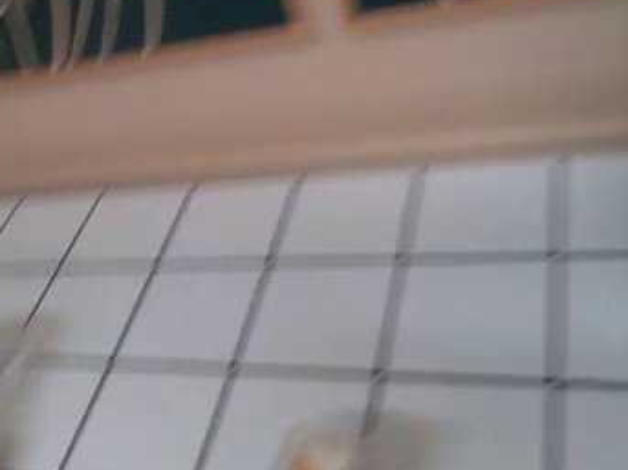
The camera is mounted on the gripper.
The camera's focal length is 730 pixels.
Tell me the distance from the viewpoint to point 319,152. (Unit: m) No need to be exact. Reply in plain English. Roughly 0.64m.
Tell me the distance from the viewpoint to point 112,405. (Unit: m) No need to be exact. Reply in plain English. Roughly 0.48m.
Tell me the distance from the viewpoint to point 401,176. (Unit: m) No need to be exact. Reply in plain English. Roughly 0.59m.
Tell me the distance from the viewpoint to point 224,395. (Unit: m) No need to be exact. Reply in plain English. Roughly 0.47m.
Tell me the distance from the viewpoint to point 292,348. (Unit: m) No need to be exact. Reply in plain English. Roughly 0.48m.
